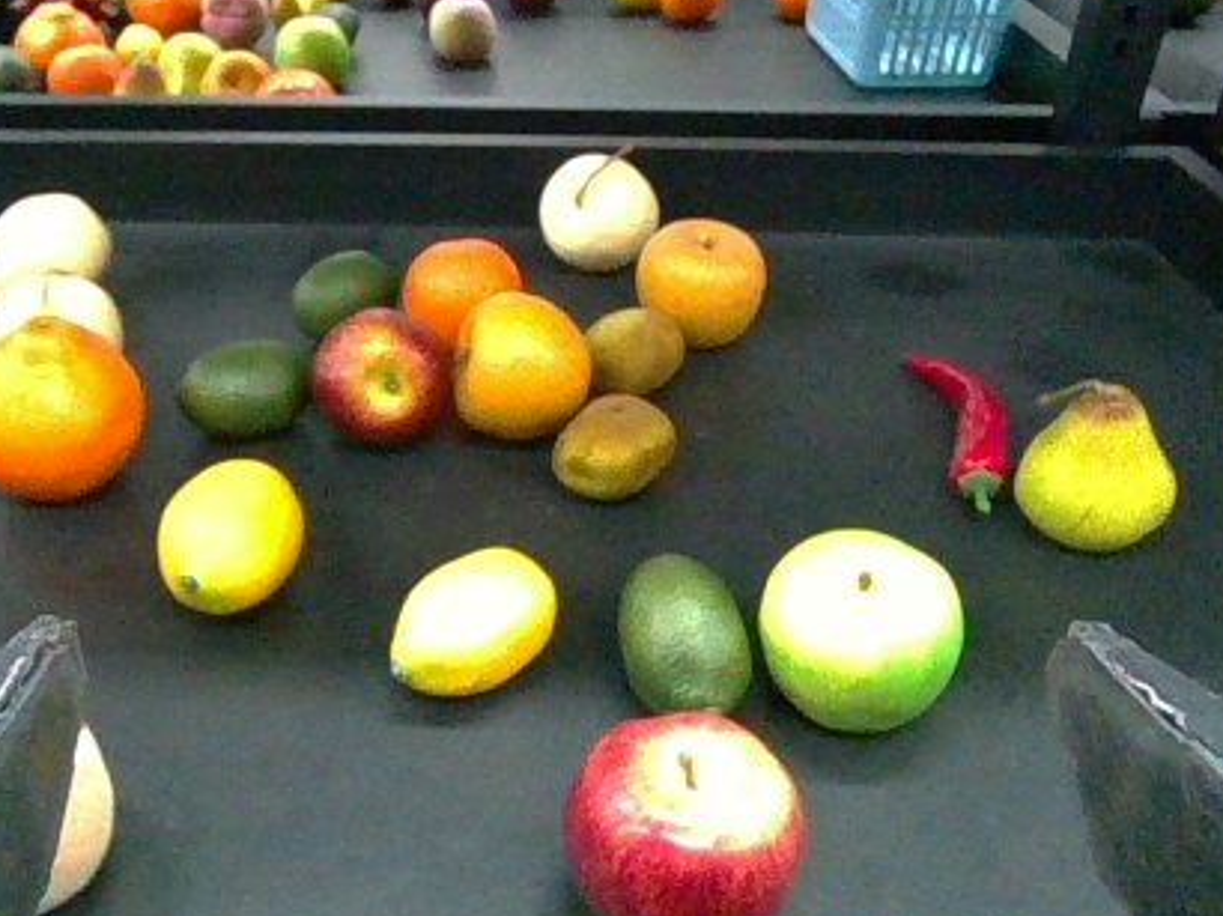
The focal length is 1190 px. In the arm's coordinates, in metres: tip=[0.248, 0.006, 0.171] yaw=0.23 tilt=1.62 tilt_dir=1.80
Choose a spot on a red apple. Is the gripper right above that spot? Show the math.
Red apple: at (681, 827)
Where the gripper would land: below the picture
Error right in the picture ≈ 0.059 m
Error up in the picture ≈ 0.213 m
Picture right, in the arm's axes = (cos(yaw), sin(yaw)) = (cos(0.23), sin(0.23)) = (0.974, 0.228)
Picture up, in the arm's axes = (-sin(yaw), cos(yaw)) = (-0.228, 0.974)
Move = error right × picture right + error up × picture up = 0.059 × (0.974, 0.228) + 0.213 × (-0.228, 0.974) = (0.009, 0.221) m
Goal = tip + move = (0.248, 0.006) + (0.009, 0.221) = (0.257, 0.227) m
Distance to move = √(0.009² + 0.221²) = 0.221 m
Lined up (within 0.02 m)? 0.221 ≥ 0.02, so no
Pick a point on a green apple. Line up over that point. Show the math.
Green apple: at (857, 628)
Where the gripper would land: below the picture
Error right in the picture ≈ 0.154 m
Error up in the picture ≈ 0.327 m
Picture right, in the arm's axes = (cos(yaw), sin(yaw)) = (cos(0.23), sin(0.23)) = (0.974, 0.228)
Picture up, in the arm's axes = (-sin(yaw), cos(yaw)) = (-0.228, 0.974)
Move = error right × picture right + error up × picture up = 0.154 × (0.974, 0.228) + 0.327 × (-0.228, 0.974) = (0.075, 0.354) m
Goal = tip + move = (0.248, 0.006) + (0.075, 0.354) = (0.323, 0.360) m
Distance to move = √(0.075² + 0.354²) = 0.362 m
Lined up before the move (within 0.02 m)? 0.362 ≥ 0.02, so no
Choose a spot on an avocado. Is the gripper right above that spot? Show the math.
Avocado: at (681, 634)
Where the gripper would land: below the picture
Error right in the picture ≈ 0.082 m
Error up in the picture ≈ 0.340 m
Picture right, in the arm's axes = (cos(yaw), sin(yaw)) = (cos(0.23), sin(0.23)) = (0.974, 0.228)
Picture up, in the arm's axes = (-sin(yaw), cos(yaw)) = (-0.228, 0.974)
Move = error right × picture right + error up × picture up = 0.082 × (0.974, 0.228) + 0.340 × (-0.228, 0.974) = (0.002, 0.350) m
Goal = tip + move = (0.248, 0.006) + (0.002, 0.350) = (0.250, 0.356) m
Distance to move = √(0.002² + 0.350²) = 0.350 m
Lined up (within 0.02 m)? 0.350 ≥ 0.02, so no
